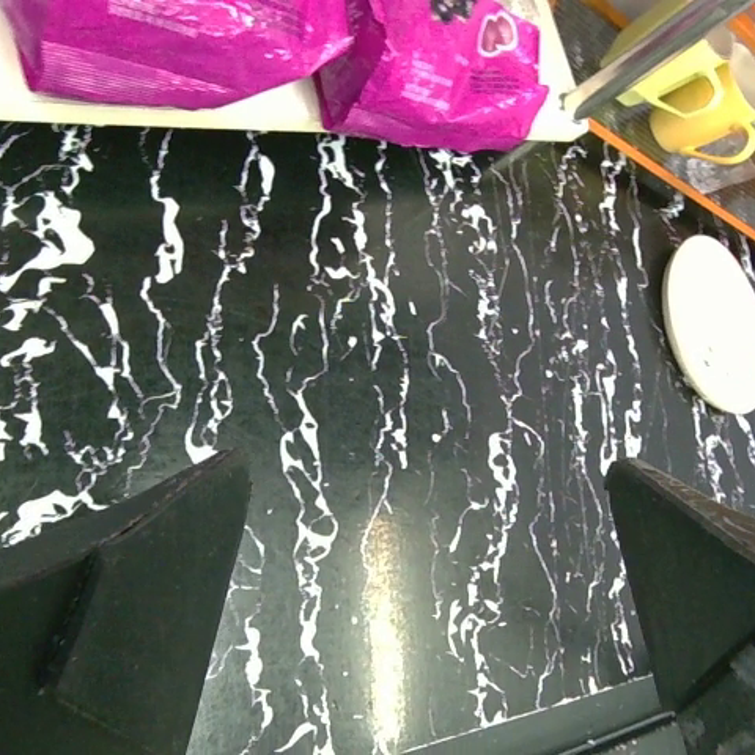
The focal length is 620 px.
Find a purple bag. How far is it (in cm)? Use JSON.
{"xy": [180, 54], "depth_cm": 24.8}
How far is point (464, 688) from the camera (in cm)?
40.7
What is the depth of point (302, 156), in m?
0.414
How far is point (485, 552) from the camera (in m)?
0.441
